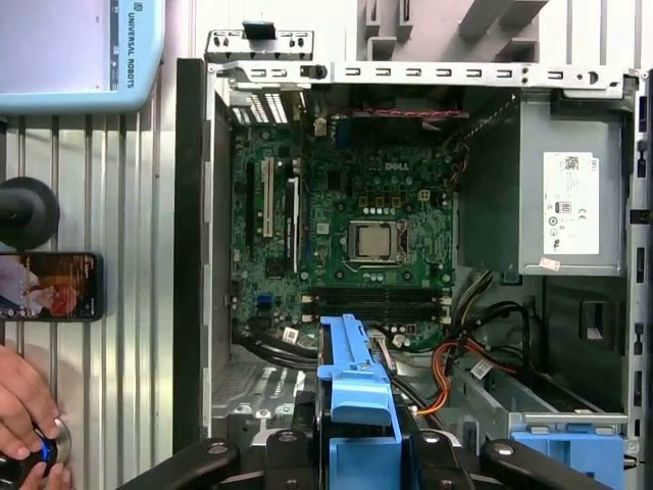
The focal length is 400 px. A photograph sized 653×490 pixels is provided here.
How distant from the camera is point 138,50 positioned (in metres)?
0.422

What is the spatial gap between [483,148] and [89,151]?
17.07 inches

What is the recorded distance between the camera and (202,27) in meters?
0.463

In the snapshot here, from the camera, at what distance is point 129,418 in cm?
46.7

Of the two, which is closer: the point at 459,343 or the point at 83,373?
the point at 459,343

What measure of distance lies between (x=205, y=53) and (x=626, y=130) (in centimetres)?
33.4

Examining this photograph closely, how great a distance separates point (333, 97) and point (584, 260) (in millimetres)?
233

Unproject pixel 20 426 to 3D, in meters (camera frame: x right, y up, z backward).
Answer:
(-0.324, -0.186, -0.422)

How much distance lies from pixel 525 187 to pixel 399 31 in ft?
0.822

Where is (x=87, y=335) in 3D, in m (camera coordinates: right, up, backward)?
(-0.280, -0.099, -0.466)

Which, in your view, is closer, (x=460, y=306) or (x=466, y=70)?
(x=466, y=70)

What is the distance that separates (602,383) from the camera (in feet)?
1.132

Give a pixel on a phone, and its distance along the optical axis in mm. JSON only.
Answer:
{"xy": [52, 286], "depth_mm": 453}

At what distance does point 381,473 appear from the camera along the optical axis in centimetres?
11.4

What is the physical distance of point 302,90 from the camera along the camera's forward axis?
0.332m

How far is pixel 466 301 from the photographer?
435 millimetres

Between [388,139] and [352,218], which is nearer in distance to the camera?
[388,139]

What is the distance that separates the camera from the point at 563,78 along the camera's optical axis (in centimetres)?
29.0
